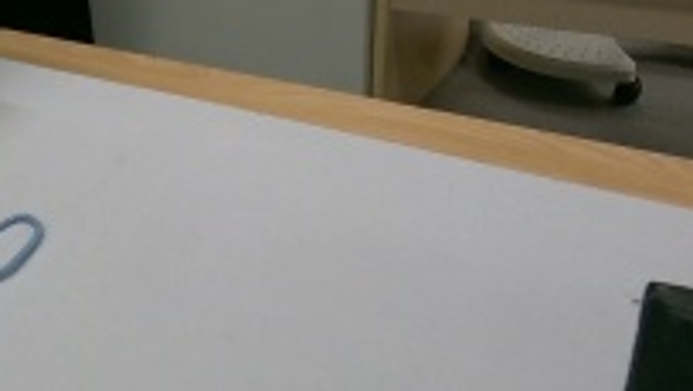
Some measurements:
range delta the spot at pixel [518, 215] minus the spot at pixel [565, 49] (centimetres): -141.4
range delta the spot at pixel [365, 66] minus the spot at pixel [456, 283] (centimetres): 118.2
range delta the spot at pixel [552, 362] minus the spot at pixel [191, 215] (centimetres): -9.0
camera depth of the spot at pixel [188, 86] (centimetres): 59.2
